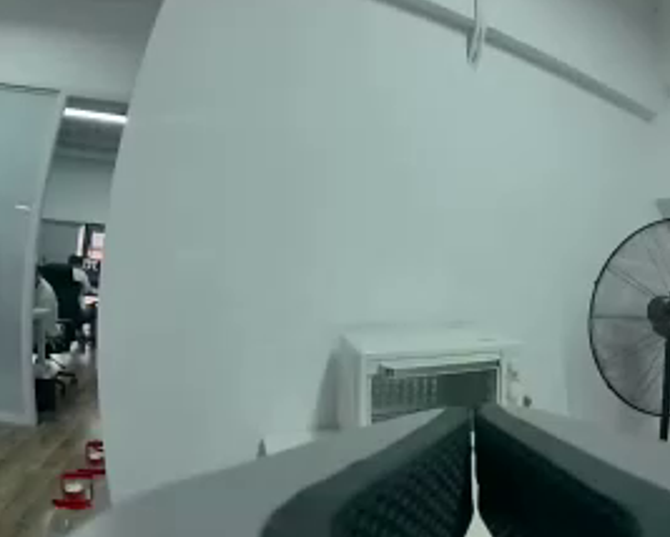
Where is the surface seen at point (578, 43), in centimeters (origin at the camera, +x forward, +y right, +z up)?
(127.2, 104.8, 102.3)

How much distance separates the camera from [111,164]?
1111 millimetres

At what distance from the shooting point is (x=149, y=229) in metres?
0.968

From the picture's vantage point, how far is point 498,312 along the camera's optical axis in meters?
1.206

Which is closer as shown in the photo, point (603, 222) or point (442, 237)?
point (442, 237)

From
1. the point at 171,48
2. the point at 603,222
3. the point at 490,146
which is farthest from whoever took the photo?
the point at 603,222

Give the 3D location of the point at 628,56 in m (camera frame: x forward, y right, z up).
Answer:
(1.376, 1.482, 1.116)

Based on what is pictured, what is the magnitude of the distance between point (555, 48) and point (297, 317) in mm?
1462

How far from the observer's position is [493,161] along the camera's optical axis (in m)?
1.211

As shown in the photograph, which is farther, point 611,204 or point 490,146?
point 611,204

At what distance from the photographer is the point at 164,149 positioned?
0.973m

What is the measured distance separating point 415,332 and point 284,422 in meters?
0.430

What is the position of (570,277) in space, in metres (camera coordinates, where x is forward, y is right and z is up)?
(1.297, 0.912, -0.058)

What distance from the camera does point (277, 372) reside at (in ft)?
3.408

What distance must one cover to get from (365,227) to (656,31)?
2.277 metres

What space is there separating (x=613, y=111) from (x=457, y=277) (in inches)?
49.38

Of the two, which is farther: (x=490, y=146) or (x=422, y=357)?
(x=490, y=146)

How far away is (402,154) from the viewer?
3.701 feet

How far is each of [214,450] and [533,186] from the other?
4.369ft

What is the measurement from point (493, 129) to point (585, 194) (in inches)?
21.46

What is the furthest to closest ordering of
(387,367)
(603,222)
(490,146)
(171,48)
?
(603,222) > (490,146) > (171,48) > (387,367)

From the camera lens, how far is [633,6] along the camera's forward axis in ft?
4.643

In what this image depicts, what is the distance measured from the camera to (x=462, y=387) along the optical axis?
3.204ft
